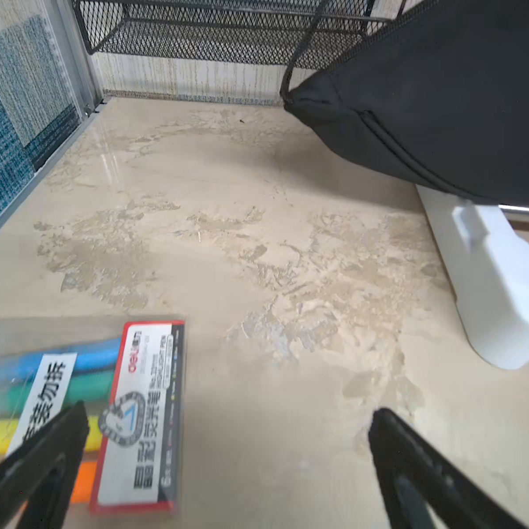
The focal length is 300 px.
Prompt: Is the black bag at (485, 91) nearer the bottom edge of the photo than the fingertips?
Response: no

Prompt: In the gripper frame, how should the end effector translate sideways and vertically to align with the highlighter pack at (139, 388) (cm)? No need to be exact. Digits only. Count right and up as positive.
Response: (-5, -5)

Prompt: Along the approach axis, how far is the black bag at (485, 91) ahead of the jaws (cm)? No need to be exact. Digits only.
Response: 14

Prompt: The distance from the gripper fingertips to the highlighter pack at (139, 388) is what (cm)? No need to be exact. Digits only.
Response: 9

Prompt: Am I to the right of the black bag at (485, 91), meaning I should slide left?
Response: no

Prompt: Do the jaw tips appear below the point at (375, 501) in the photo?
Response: no

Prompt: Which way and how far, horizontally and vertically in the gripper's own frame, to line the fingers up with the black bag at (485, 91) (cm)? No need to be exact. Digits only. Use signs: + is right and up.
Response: (15, 9)

